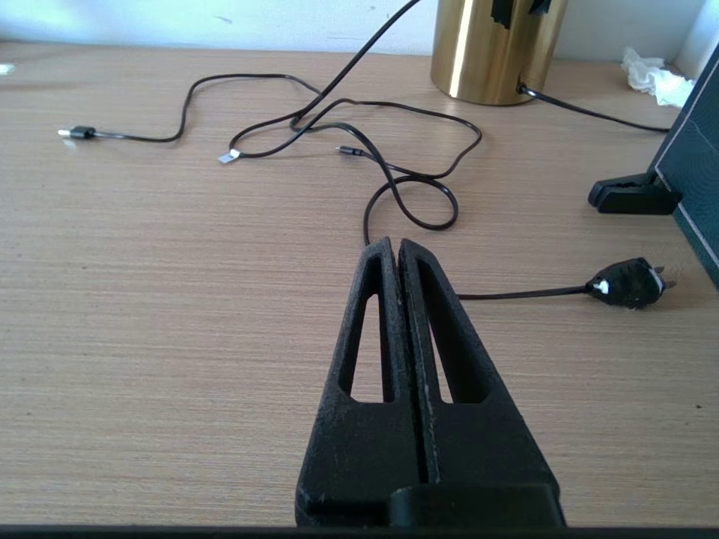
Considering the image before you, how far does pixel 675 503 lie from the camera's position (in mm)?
235

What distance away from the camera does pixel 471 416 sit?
0.254 feet

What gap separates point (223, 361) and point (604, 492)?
0.212 metres

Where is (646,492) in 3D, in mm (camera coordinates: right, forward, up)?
(143, 238, -111)

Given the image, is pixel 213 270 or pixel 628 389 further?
pixel 213 270

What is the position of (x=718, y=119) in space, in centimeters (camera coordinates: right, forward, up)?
(25.4, 34.0, 10.6)

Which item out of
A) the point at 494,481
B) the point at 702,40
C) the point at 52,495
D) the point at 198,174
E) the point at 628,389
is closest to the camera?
the point at 494,481

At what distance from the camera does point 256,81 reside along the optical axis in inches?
20.05

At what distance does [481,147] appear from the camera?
0.443m

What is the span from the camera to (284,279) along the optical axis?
0.324 m

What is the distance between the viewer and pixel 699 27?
1.756ft

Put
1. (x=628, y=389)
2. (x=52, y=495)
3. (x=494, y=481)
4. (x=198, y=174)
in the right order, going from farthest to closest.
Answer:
(x=198, y=174)
(x=628, y=389)
(x=52, y=495)
(x=494, y=481)

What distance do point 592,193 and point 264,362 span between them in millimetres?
287

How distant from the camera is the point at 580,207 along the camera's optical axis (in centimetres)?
39.1

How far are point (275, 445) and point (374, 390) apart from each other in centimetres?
5.9

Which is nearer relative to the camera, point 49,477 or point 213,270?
point 49,477

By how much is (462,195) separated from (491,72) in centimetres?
16.1

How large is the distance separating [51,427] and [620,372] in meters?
0.318

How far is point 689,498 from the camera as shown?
0.237 m

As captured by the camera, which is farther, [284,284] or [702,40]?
[702,40]

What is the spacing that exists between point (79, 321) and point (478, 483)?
0.963 ft

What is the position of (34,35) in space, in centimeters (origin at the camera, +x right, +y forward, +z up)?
(-37.4, 54.9, 27.0)

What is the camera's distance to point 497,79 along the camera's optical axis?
18.80 inches
